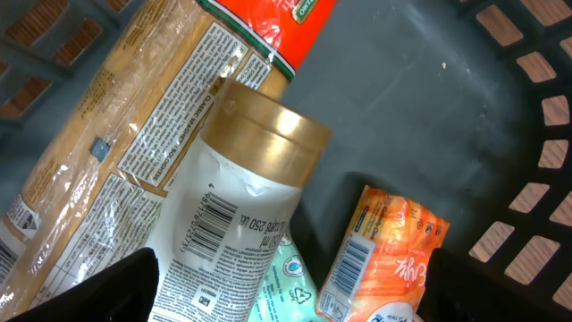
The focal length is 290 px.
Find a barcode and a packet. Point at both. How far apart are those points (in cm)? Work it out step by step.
Barcode: at (219, 211), depth ≈ 10.8 cm
Packet: at (372, 291), depth ≈ 14.1 cm
Difference in the image plane ≈ 8.0 cm
Depth difference = 14.1 - 10.8 = 3.3 cm
Straight-line distance = √(difference in the image plane² + depth difference²) = √(8.0² + 3.3²) = 8.7 cm
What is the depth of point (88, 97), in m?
0.13
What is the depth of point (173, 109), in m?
0.12
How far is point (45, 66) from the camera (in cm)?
13.4
